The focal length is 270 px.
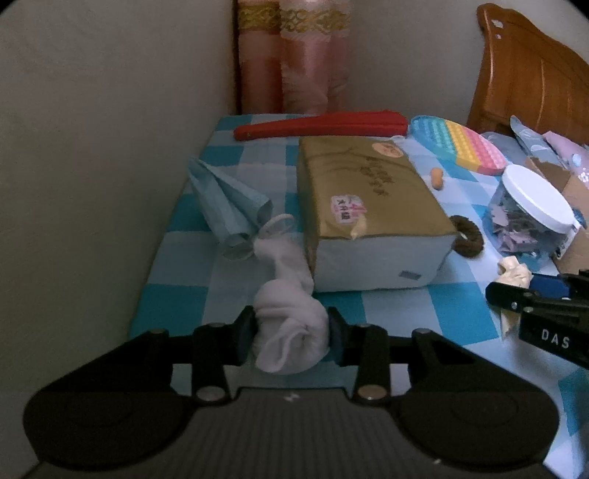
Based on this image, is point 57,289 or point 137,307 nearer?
point 57,289

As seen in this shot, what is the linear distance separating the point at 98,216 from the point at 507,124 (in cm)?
136.5

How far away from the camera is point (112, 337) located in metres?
0.145

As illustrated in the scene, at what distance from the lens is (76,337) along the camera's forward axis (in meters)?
0.109

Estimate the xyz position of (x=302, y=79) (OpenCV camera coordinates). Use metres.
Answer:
(0.020, -0.317, 0.448)

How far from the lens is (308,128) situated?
37.3 centimetres

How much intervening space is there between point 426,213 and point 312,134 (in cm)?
26.4

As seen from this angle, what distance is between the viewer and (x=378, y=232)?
0.153 meters

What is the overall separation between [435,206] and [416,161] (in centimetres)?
21.0

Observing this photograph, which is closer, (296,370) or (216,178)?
(296,370)

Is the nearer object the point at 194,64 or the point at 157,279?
the point at 157,279

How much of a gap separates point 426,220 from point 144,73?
9.31 inches

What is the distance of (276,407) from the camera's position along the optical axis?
5.4 centimetres

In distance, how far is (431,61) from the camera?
0.847 metres

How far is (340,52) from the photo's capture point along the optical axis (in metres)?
0.489

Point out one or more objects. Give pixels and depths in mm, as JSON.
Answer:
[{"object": "red folded fan", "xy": [324, 125], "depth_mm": 378}, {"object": "white rolled sock", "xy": [290, 327], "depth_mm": 127}, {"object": "blue-checked counter", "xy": [176, 294], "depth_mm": 190}, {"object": "gold tissue pack", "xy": [368, 206], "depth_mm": 165}]

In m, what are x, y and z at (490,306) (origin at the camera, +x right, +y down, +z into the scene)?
(0.168, 0.049, 0.184)

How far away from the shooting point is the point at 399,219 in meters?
0.160
